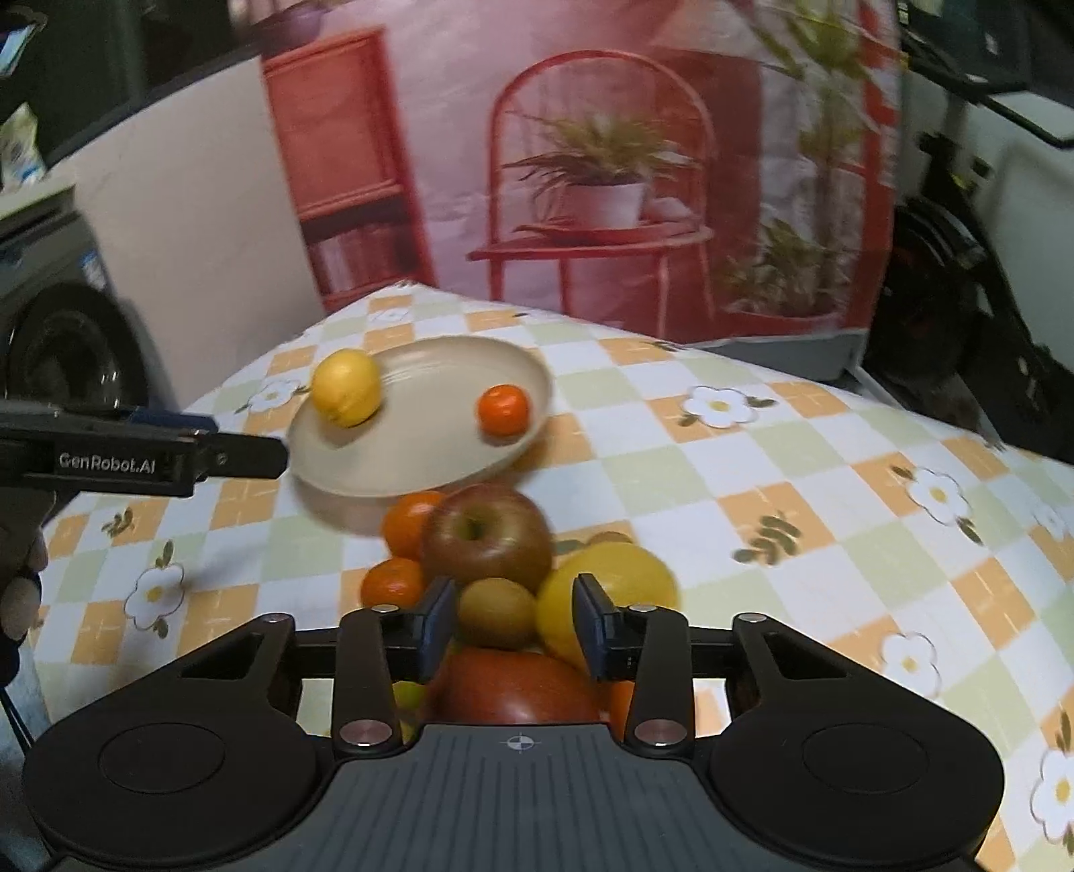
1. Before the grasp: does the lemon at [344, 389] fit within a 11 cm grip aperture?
yes
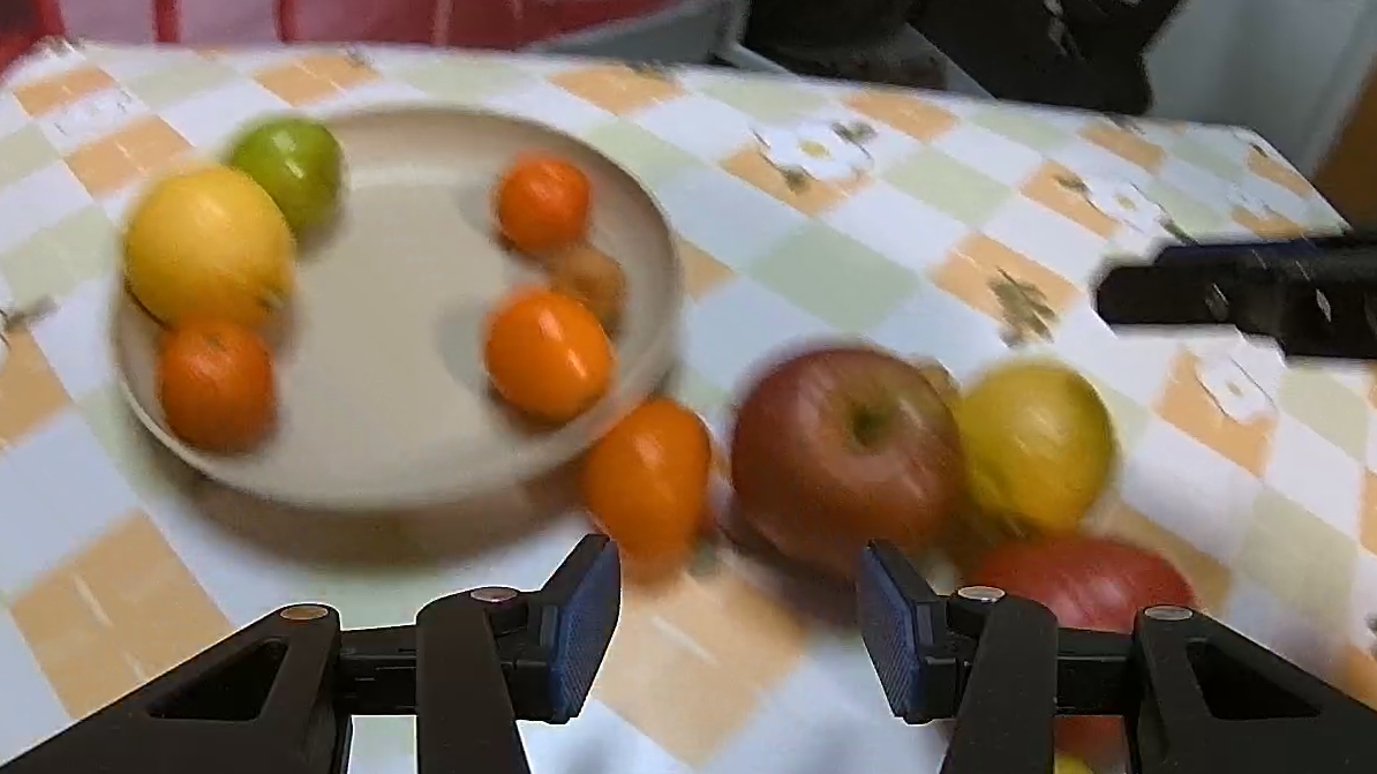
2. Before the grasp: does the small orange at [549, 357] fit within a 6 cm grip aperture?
yes
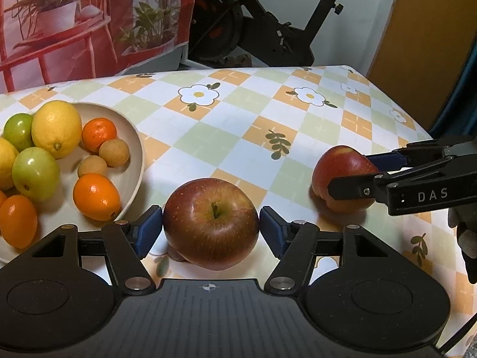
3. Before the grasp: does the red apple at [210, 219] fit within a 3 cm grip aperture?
no
